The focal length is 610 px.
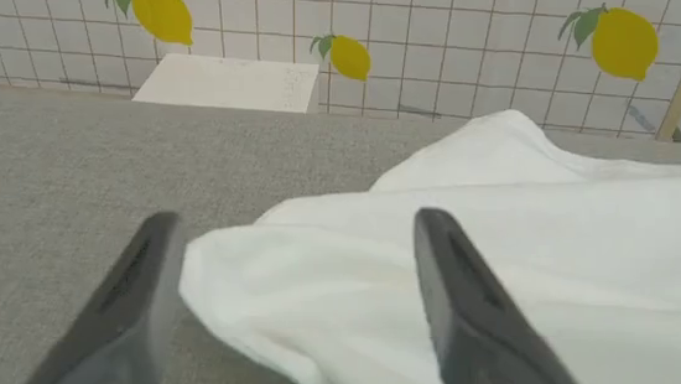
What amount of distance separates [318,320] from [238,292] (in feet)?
0.082

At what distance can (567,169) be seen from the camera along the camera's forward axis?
268mm

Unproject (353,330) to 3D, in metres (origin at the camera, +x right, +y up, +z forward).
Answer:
(0.003, -0.040, 0.178)

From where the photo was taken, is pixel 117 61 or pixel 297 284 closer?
pixel 297 284

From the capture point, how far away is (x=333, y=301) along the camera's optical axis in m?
0.184

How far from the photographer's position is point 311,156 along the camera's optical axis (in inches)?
11.06

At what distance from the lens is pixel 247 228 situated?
18.4 centimetres

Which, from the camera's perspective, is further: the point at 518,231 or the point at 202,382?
the point at 518,231

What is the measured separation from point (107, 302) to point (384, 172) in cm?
19.8

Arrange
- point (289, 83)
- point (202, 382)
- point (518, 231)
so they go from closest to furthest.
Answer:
point (202, 382) < point (518, 231) < point (289, 83)

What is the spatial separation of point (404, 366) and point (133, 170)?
0.507 ft

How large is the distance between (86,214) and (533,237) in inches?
6.62

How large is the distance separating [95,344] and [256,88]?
2.374 ft

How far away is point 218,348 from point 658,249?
0.156 m

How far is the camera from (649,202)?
0.232 meters

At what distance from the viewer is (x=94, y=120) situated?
0.301m

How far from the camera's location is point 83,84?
2.880 feet

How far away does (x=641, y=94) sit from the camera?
826 mm

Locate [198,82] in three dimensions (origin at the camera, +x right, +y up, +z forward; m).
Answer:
(-0.189, 0.147, 0.791)

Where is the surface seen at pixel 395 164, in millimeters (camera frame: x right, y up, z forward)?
(24, 13, 279)

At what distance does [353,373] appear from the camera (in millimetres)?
164

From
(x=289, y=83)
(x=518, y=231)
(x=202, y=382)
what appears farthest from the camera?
(x=289, y=83)
